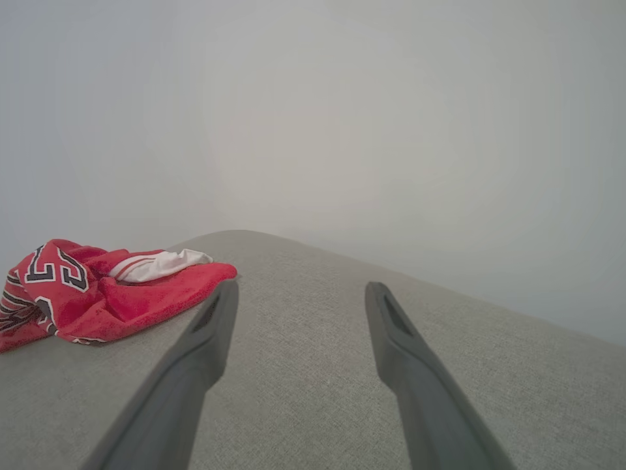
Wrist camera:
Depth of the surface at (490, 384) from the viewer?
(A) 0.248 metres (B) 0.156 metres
(A)
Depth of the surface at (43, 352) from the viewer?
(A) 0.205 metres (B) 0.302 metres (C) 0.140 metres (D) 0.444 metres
(B)
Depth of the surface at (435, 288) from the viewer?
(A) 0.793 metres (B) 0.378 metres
(B)
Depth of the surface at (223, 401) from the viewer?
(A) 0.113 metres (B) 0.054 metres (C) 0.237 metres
(C)
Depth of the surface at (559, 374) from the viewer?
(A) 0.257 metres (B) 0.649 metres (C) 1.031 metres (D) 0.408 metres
(A)
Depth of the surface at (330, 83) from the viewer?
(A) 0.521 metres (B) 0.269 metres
(A)
